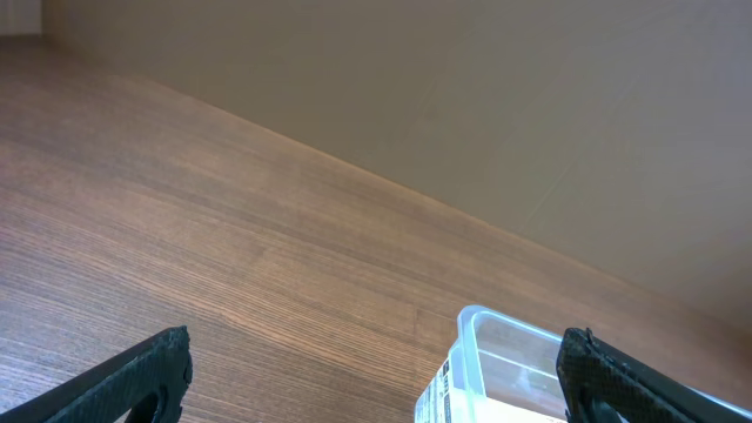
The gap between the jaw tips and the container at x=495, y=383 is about 9in.
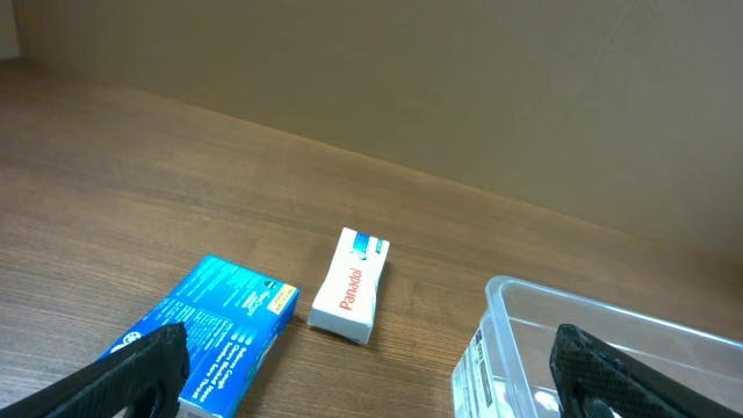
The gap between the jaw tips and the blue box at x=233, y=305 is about 8in.
